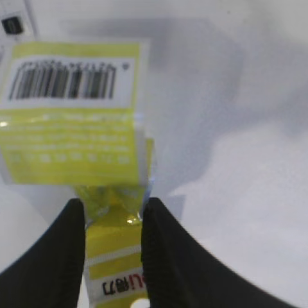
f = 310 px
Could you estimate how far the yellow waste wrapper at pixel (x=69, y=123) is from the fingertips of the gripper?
5.6 centimeters.
